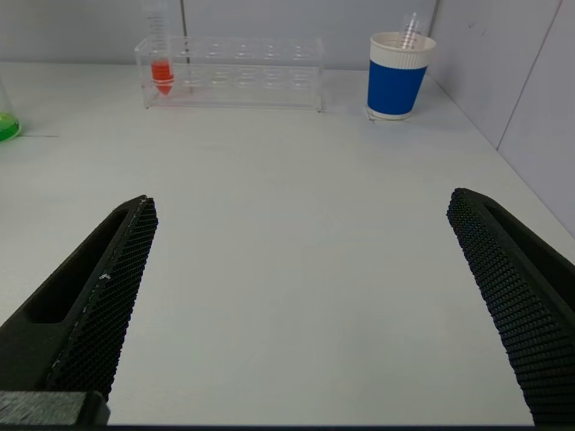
In camera coordinates, the point at (521, 69) has a depth of 413 mm.
Along the camera's viewing axis, the point at (532, 130) is 395 mm out.
The real-world distance between the point at (532, 130) and the point at (215, 55) is approximately 480 mm.
Seen from the camera, the point at (465, 48) lies at a depth of 538 mm.
The picture puts the point at (215, 55) at a depth of 649 mm.
From the lens, the point at (137, 338) is about 238 mm away.
From the lens, the point at (11, 207) is about 335 mm away.
